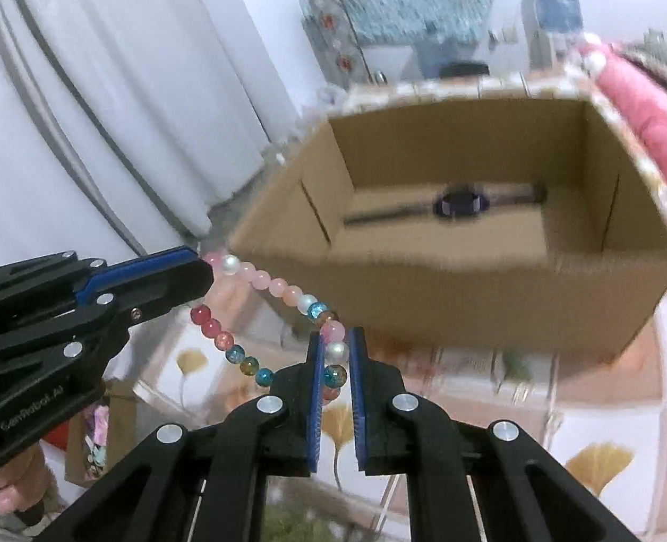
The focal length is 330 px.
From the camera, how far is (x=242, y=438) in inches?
2.67

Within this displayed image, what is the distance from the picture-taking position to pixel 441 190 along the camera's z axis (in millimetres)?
369

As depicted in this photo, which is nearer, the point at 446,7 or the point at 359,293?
the point at 359,293

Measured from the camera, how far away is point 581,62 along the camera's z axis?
0.455 m

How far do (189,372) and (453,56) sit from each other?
205.2 cm

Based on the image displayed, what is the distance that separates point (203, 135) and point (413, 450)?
1682 mm

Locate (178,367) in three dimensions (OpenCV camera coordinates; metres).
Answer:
(-0.179, 0.112, 0.337)

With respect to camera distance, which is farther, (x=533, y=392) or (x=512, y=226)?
(x=512, y=226)

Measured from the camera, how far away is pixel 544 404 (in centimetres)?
18.7

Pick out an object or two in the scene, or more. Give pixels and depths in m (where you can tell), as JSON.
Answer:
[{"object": "dark wristwatch", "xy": [460, 203], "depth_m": 0.333}, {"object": "tabletop", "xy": [603, 421]}]

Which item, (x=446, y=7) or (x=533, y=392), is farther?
(x=446, y=7)

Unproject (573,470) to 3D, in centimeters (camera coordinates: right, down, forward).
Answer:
(16.1, 13.6, 14.4)

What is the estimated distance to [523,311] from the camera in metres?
0.183

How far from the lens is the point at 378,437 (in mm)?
73

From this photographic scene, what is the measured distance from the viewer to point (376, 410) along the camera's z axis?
81 millimetres

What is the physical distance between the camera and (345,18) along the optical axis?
1.503 m

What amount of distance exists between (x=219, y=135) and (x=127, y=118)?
53.8 centimetres

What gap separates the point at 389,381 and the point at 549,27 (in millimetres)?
2008
